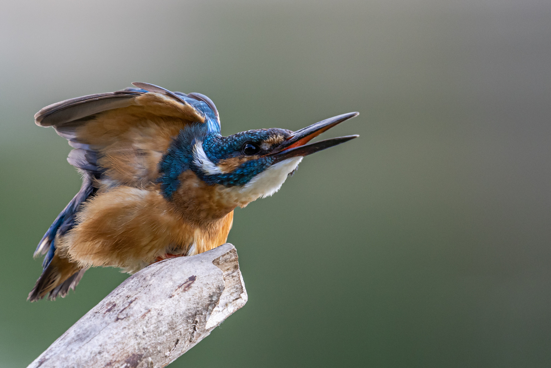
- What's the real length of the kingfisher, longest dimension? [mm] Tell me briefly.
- 153 mm or so.
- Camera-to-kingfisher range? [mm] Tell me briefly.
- Around 256 mm.
